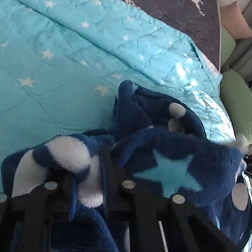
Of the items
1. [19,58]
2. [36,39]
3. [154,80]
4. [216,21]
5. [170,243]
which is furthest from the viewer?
[216,21]

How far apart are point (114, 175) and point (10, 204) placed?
5.6 cm

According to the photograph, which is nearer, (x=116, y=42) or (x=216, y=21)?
(x=116, y=42)

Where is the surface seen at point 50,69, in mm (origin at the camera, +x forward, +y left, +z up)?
(243, 125, 95)

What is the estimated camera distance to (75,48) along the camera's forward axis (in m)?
0.335

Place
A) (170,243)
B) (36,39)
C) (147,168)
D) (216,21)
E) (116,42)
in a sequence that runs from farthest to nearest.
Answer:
(216,21), (116,42), (36,39), (147,168), (170,243)

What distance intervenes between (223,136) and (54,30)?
55.5 centimetres

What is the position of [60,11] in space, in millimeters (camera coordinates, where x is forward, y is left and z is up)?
(305, 146, 281)

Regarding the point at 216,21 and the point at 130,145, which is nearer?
the point at 130,145

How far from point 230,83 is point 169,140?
1.113 m

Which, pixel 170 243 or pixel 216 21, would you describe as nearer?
pixel 170 243

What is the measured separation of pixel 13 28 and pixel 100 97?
271 millimetres

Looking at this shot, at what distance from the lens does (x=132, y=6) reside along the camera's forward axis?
0.449 metres

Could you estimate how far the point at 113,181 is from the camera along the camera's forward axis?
8.3cm

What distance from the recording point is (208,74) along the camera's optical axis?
2.482ft

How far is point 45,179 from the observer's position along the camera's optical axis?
84mm

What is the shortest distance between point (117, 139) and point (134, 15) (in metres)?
0.471

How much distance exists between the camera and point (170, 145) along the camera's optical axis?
14.8 centimetres

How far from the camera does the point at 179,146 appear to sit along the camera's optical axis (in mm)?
148

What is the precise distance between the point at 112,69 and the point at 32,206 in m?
0.360

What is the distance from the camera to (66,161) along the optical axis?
0.086 metres

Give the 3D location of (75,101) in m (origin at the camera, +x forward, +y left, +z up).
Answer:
(0.207, 0.066, 0.032)

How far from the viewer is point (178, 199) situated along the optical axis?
0.241ft
